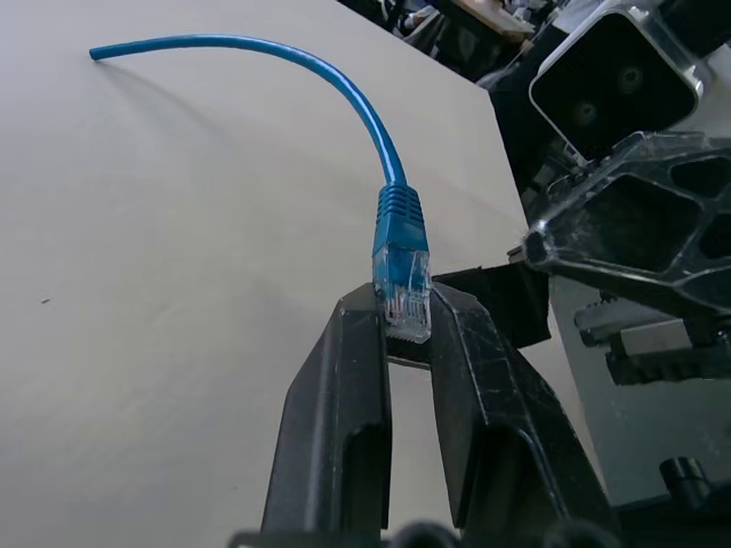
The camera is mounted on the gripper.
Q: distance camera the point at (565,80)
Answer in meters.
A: ~0.142 m.
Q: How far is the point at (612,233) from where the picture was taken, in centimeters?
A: ~7.9 cm.
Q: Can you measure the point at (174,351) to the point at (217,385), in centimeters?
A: ~1.6 cm.
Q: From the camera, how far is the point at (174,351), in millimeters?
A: ~130 mm.
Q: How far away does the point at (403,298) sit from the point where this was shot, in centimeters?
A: ~9.1 cm.
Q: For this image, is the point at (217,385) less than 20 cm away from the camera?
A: Yes.
